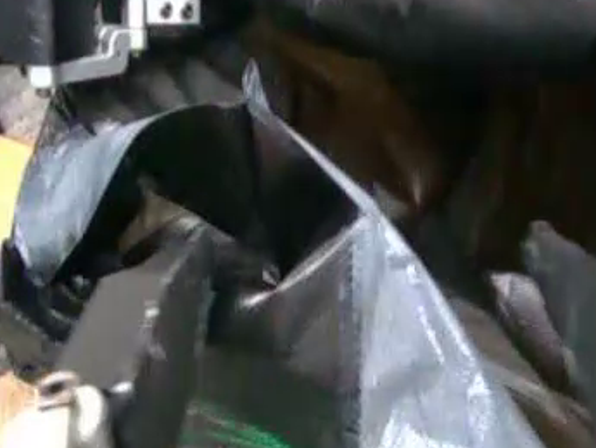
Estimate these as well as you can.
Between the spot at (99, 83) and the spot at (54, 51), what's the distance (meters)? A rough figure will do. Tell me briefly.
Between the spot at (99, 83) and the spot at (54, 51), the distance is 0.03 meters.
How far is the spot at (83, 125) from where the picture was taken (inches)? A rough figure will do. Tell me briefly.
Looking through the camera, the spot at (83, 125) is about 9 inches away.
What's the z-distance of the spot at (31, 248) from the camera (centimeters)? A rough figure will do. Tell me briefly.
Measured from the camera, the spot at (31, 248) is 20 centimeters away.
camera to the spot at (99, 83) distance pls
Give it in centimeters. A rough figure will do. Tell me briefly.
The distance from the camera to the spot at (99, 83) is 23 centimeters.
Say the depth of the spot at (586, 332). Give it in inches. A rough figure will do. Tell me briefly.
Looking through the camera, the spot at (586, 332) is about 4 inches away.
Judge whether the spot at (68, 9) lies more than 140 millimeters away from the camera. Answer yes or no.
Yes.
